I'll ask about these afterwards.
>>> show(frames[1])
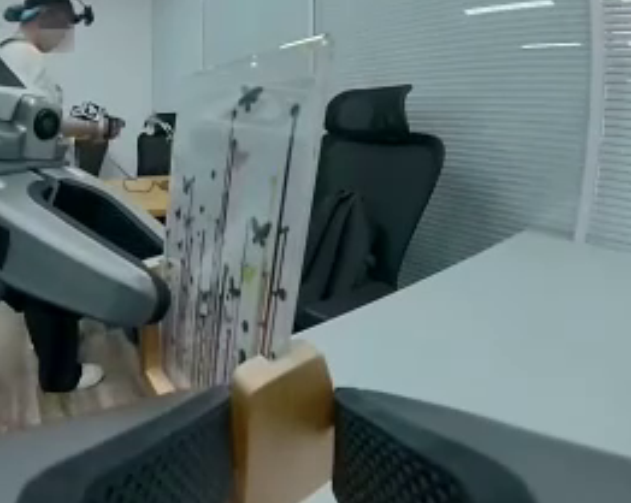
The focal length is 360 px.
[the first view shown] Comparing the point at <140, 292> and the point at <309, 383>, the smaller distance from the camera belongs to the point at <309, 383>.
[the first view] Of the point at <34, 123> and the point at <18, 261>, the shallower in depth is the point at <18, 261>.
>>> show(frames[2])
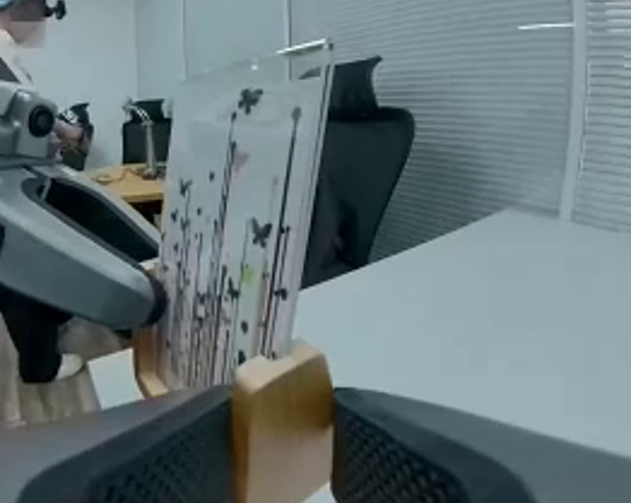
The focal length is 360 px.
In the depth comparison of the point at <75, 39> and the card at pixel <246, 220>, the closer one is the card at pixel <246, 220>.
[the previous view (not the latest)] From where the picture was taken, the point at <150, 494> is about 7 centimetres away.
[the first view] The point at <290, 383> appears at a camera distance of 11 centimetres.
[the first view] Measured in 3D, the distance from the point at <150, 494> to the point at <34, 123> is 19 centimetres.
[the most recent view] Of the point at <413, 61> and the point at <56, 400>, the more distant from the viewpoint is the point at <56, 400>.
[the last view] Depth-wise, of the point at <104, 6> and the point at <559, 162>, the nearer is the point at <559, 162>.
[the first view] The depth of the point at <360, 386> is 40 centimetres.
